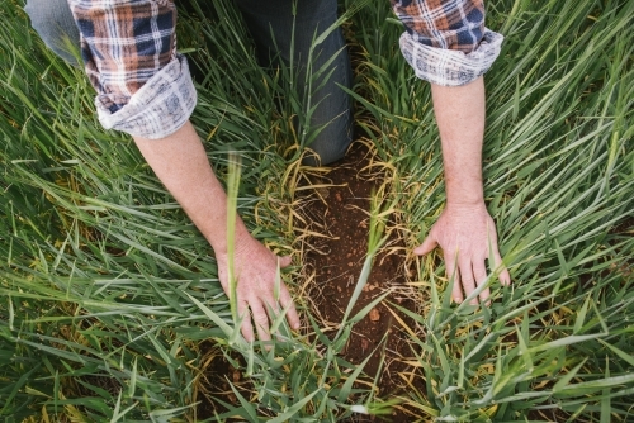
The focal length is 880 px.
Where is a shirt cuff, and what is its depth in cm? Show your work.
Position in the image: (450, 60)
Opposite edges: (407, 62), (498, 55)
Apparent size = √((498 - 407)² + (62 - 55)²) = 91 px
Real size ≈ 13.5 cm
Depth = focal length · real size / apparent size = 880 · 13.5 / 91 = 130.5 cm
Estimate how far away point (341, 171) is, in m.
1.727
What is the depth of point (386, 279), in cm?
158.1
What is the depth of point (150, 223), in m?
1.457
